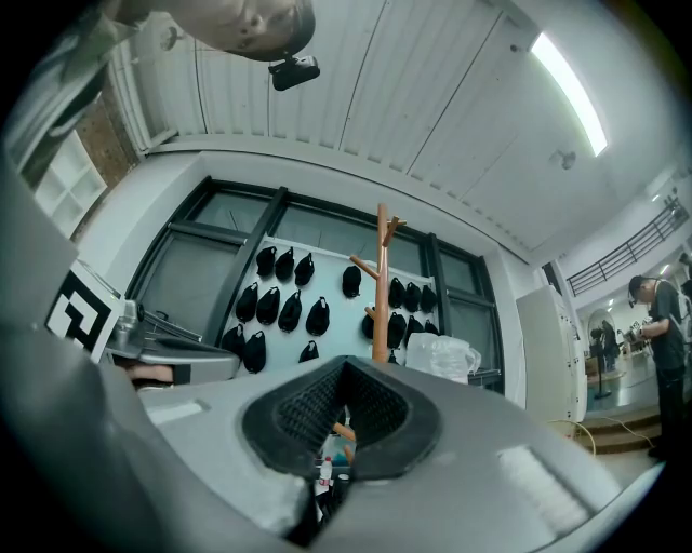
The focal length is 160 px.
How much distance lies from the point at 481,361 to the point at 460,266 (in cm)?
117.1

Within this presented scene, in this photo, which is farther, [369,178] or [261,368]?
[369,178]

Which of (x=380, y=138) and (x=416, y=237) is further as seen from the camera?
(x=416, y=237)

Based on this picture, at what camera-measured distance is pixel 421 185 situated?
1.497 meters

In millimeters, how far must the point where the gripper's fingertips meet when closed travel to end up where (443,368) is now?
627

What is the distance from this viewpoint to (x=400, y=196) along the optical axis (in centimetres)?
142.0

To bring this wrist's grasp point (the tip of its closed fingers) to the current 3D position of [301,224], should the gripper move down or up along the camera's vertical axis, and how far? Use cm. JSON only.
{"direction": "up", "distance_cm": 55.6}

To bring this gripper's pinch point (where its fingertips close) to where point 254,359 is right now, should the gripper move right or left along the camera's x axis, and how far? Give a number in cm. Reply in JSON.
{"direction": "left", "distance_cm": 53.5}

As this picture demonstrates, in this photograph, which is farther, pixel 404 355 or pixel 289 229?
pixel 289 229

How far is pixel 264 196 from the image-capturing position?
1.521m

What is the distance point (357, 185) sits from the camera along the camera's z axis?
1392mm

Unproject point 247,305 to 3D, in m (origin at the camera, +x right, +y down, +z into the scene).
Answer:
(-0.629, 0.189, 0.943)

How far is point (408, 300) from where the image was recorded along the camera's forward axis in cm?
130.5

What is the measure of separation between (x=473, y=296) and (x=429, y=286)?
0.568 metres

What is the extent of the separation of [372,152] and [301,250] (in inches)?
44.83

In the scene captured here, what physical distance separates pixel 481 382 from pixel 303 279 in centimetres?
192.5

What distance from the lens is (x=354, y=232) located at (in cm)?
163.1

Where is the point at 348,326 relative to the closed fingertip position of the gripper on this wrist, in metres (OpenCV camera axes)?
(0.028, 0.313, 1.032)

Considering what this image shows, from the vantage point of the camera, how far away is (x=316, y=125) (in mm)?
1140

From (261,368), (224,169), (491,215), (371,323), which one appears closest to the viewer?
(261,368)

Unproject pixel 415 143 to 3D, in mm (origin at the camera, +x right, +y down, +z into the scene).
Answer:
(627, -1189, 1160)

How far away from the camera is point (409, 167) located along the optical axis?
1.393 m

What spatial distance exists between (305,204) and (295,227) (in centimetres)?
29.5

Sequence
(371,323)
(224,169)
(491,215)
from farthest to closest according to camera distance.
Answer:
(491,215) → (224,169) → (371,323)

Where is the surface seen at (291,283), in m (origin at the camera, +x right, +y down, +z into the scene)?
(-0.402, 0.059, 1.174)

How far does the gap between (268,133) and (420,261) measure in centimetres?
205.3

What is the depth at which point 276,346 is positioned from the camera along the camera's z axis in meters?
0.969
